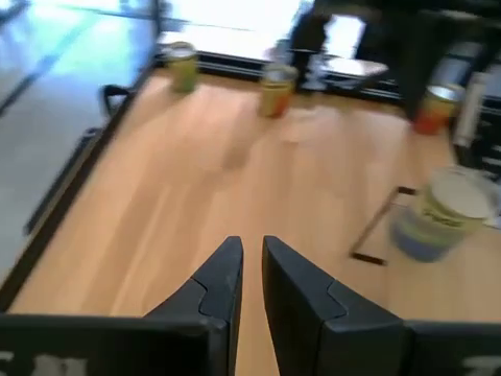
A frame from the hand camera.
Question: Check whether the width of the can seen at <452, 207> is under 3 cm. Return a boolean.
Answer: false

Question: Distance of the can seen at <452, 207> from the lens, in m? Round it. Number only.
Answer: 0.33

